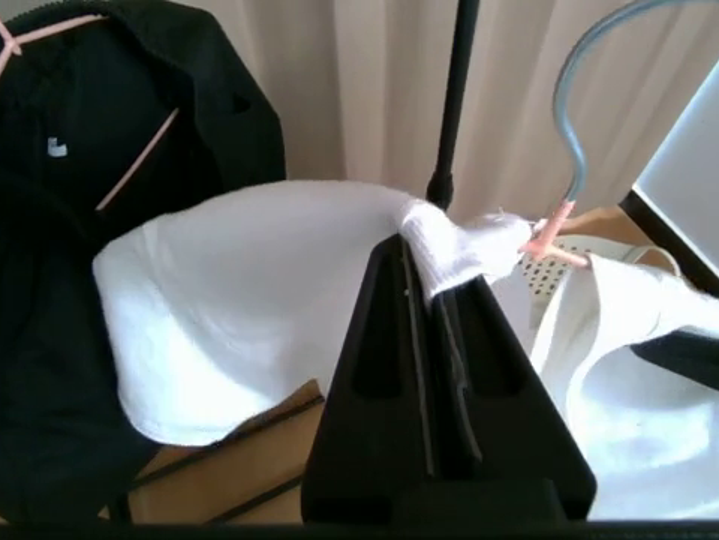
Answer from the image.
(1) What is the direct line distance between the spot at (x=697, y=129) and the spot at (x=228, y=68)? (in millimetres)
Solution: 1187
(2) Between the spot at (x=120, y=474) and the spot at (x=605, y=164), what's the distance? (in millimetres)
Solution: 1234
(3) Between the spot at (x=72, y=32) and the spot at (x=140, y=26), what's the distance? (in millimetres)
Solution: 49
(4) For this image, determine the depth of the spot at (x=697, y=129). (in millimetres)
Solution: 1165
